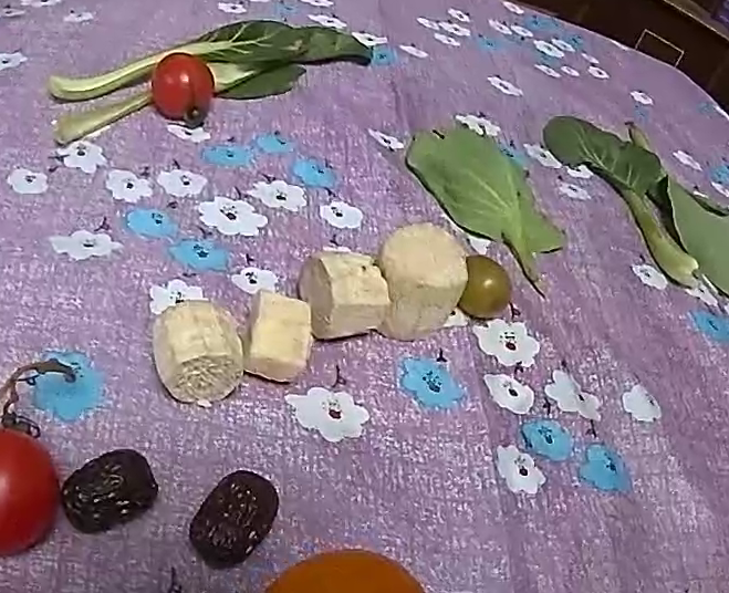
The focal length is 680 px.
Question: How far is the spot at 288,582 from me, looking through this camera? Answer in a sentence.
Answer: That's 10.9 centimeters.

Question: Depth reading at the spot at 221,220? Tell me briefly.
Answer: Depth: 27.5 centimeters.

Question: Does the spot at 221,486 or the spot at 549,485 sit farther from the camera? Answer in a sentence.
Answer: The more distant is the spot at 549,485.

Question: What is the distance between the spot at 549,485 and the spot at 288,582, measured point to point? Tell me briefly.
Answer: About 14.1 centimeters.

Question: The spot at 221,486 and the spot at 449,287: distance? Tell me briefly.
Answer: Estimated: 10.9 centimeters.

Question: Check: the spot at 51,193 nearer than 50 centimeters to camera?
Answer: yep

